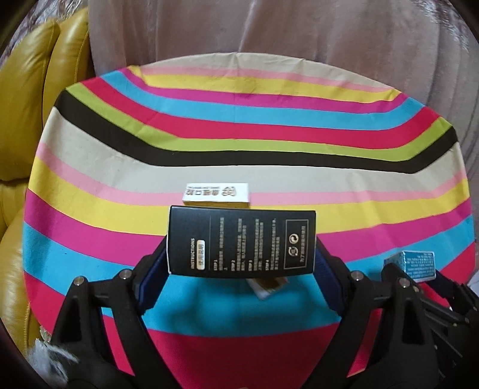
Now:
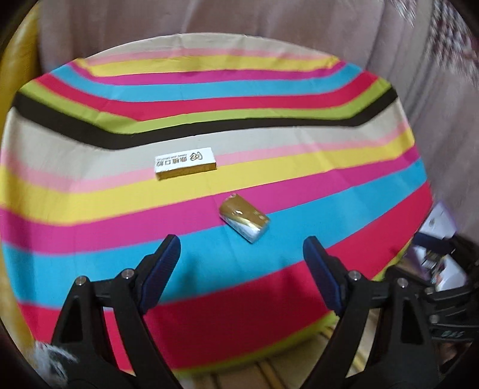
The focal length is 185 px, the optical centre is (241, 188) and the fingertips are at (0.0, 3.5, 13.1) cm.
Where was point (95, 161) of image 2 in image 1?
[131, 172]
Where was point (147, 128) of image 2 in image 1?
[191, 148]
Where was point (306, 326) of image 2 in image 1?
out of view
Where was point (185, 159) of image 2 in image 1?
[217, 193]
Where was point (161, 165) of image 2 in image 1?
[191, 194]
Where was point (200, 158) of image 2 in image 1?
[233, 194]
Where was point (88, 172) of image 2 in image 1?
[121, 182]
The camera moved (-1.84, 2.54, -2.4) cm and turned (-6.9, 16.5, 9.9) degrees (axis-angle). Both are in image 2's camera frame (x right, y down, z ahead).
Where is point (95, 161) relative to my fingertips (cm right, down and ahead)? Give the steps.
Same point in image 1: (131, 172)
Lens distortion: too large to triangulate
Depth by eye ≈ 21.1 cm
Right of the camera ≈ -21.7 cm
Down from the camera ≈ -4.1 cm
From the fingertips = (right, down, depth) - fingertips = (-21.7, -4.1, 21.1) - (0.0, 3.5, 13.1) = (-21.7, -7.6, 8.0) cm
Between the fingers? no
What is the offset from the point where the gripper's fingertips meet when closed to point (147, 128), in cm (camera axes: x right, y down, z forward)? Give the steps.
Same point in image 1: (191, 148)
Lens distortion: too large to triangulate
Depth by eye ≈ 28.7 cm
Right of the camera ≈ -16.8 cm
Down from the camera ≈ -10.7 cm
From the fingertips = (right, down, depth) - fingertips = (-16.8, -10.7, 28.7) - (0.0, 3.5, 13.1) = (-16.8, -14.2, 15.6) cm
Between the fingers? no
